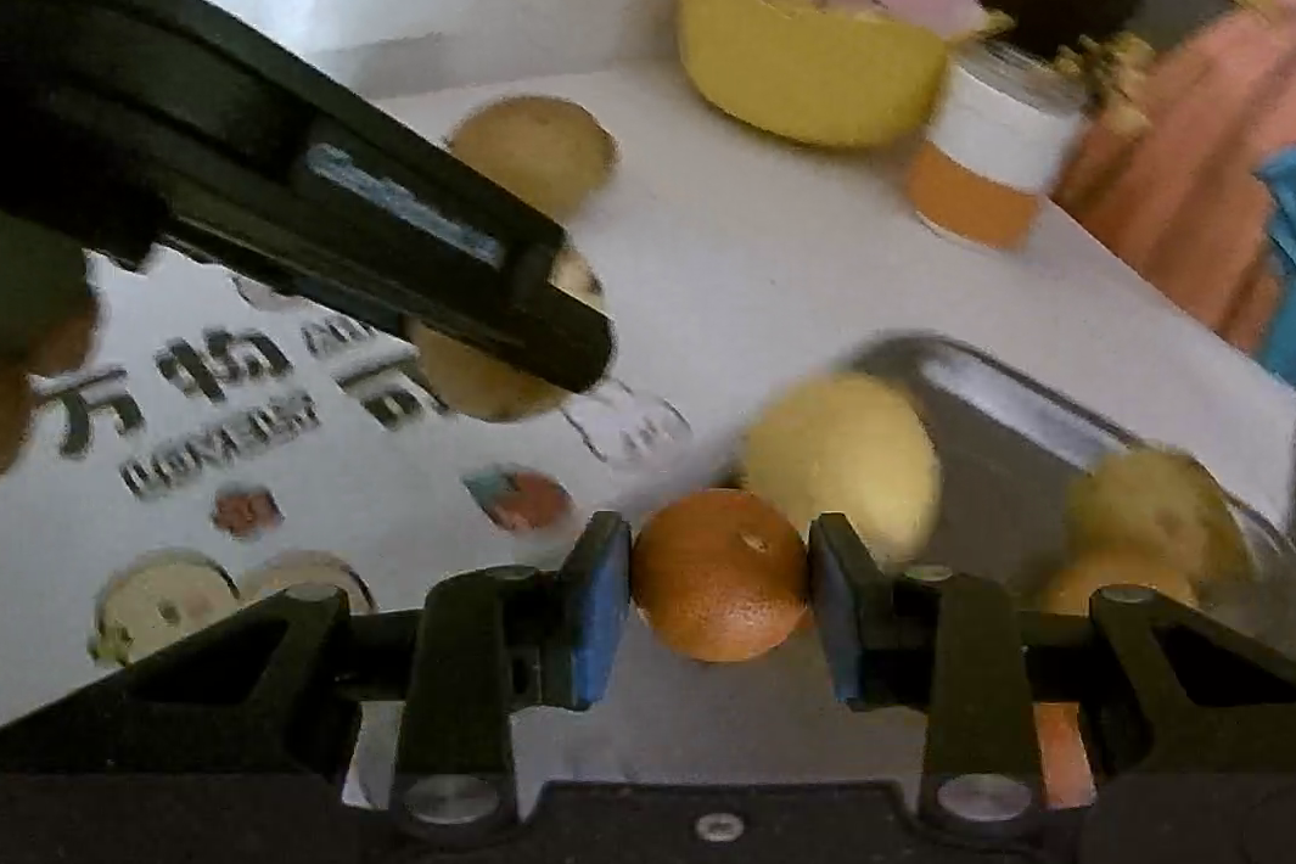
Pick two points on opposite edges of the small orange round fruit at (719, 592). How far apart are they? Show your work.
Actual span ≈ 2.8 cm
Opposite edges: (719, 489), (719, 662)
Span in pixels = 662 - 489 = 173 px
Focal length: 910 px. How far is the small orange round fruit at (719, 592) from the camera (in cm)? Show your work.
Distance from the camera = focal length × actual span / span in pixels = 910 × 2.8 / 173 = 14.7 cm
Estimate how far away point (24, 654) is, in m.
0.156
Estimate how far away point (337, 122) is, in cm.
10.2
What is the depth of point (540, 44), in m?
0.535
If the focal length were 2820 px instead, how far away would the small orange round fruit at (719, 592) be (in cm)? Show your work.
Distance from the camera = focal length × actual span / span in pixels = 2820 × 2.8 / 173 = 45.6 cm
